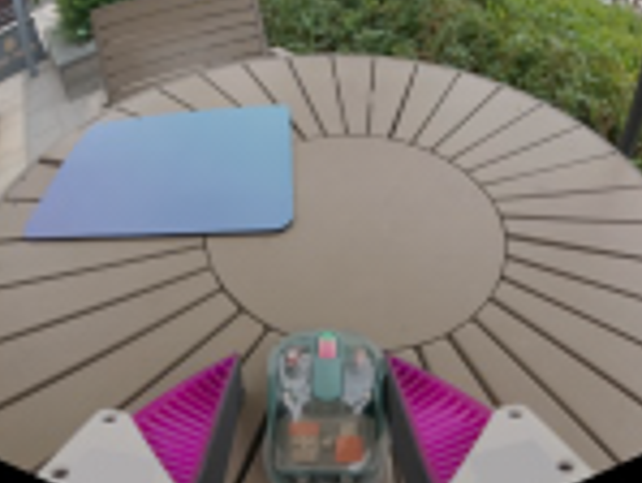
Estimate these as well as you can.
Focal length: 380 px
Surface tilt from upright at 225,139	89°
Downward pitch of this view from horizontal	46°
